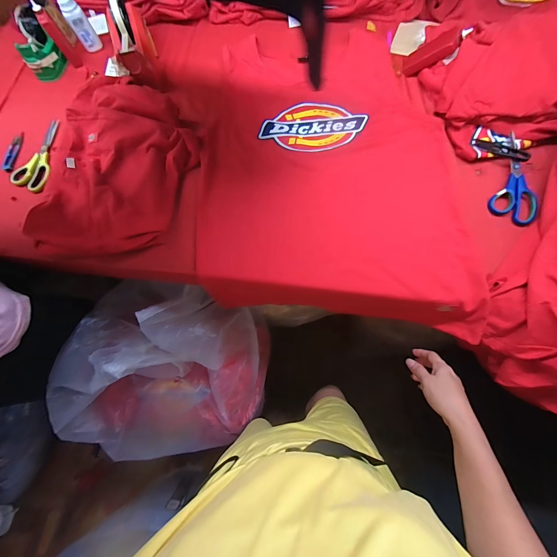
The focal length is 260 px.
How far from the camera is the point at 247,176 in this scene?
1.730 ft

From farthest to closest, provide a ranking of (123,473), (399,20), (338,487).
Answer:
(123,473)
(399,20)
(338,487)

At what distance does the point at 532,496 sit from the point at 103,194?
131.6 centimetres

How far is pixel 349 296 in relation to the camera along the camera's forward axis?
557 millimetres

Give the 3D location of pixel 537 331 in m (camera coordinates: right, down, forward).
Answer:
(0.390, 0.079, 0.410)

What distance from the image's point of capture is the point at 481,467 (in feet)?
1.119

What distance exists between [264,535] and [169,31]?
3.296 ft

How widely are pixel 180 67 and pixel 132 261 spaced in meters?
0.504

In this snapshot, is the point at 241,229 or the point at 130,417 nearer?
the point at 241,229

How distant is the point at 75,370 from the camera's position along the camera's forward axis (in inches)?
23.29

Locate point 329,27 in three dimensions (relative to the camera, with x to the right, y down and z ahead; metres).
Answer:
(0.119, -0.588, 0.601)

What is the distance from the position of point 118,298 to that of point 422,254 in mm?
710

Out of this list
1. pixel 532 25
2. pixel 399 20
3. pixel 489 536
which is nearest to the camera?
pixel 489 536

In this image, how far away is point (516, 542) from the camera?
29.3 centimetres

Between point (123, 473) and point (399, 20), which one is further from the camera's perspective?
point (123, 473)

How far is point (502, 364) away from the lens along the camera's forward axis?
0.449 m

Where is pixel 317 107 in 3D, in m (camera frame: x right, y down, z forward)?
(0.086, -0.384, 0.578)

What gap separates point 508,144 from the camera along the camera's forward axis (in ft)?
1.674

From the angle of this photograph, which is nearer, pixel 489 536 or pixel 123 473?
pixel 489 536

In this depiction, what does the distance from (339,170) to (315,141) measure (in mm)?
83

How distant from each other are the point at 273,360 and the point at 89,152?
3.305 feet

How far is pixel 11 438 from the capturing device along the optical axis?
95.3 cm

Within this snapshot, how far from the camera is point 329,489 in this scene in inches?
9.93
